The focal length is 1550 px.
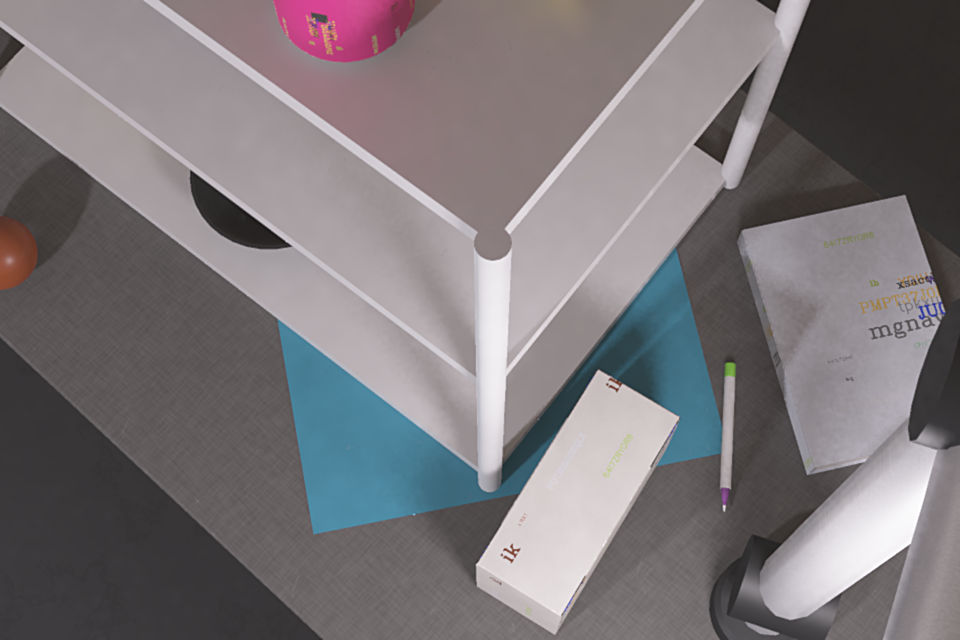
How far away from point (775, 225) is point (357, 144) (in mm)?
566

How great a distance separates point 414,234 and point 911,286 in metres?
0.44

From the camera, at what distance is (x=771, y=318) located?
1179mm

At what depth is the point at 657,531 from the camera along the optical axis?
1153 mm

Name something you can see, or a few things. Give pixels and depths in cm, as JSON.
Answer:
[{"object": "box", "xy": [575, 501], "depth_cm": 105.9}]

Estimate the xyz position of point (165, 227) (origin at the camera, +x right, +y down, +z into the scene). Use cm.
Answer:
(-24.6, -7.2, 121.5)

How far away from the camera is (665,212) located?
121.7 cm

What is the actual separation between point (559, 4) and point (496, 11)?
0.099ft

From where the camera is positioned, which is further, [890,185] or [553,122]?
[890,185]

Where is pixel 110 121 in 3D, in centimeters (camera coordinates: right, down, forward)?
(-29.6, -15.9, 124.4)

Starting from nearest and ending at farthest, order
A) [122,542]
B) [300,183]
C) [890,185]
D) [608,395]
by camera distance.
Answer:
[300,183]
[608,395]
[122,542]
[890,185]

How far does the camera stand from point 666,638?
1128 mm

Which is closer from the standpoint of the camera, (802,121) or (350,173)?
(350,173)

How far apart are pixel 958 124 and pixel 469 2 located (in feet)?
4.61

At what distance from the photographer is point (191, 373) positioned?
1.19m

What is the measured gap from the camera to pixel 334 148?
975mm

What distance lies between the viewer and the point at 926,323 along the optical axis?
1178 mm

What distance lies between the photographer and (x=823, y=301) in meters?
1.18
